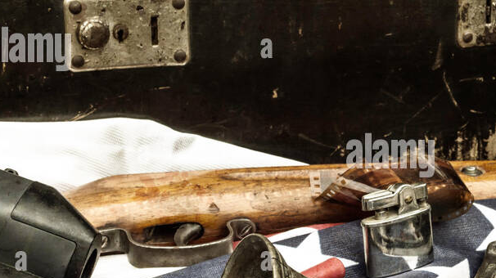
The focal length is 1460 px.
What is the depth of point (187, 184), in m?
1.001
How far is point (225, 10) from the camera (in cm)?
106.8
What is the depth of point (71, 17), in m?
1.026
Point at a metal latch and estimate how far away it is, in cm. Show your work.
Pixel: (128, 29)
Edges: (65, 31), (189, 28)
Span in pixels = √((189 - 65)² + (31 - 28)²) = 124 px
Physical span ≈ 8.9 cm
Depth = focal length × physical span / span in pixels = 1460 × 8.9 / 124 = 104.8 cm
